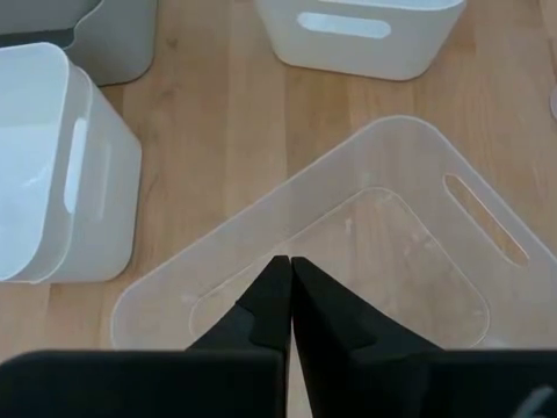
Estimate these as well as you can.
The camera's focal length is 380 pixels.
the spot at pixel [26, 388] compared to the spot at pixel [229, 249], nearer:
The spot at pixel [26, 388].
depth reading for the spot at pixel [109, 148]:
24.8 centimetres.
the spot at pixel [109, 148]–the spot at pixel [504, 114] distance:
27.4 centimetres.
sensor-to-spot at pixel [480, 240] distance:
25.2 centimetres.
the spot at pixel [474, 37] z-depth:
28.9 centimetres.
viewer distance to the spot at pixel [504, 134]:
26.7 centimetres.
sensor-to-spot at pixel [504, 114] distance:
27.1 centimetres.
